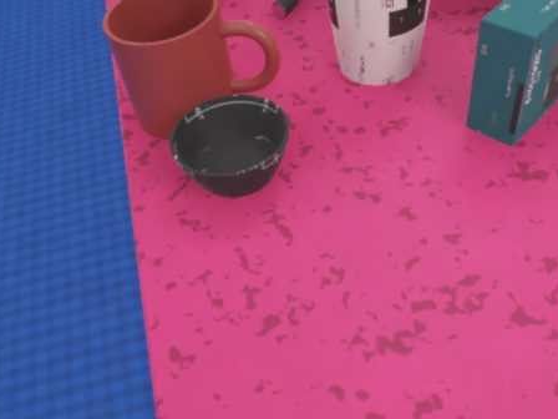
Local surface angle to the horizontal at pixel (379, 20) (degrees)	85
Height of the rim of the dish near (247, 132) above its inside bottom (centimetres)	2.4
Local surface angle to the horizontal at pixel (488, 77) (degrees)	90
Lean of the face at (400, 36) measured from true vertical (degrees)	6
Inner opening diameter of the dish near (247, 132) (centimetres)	7.1
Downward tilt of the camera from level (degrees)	47
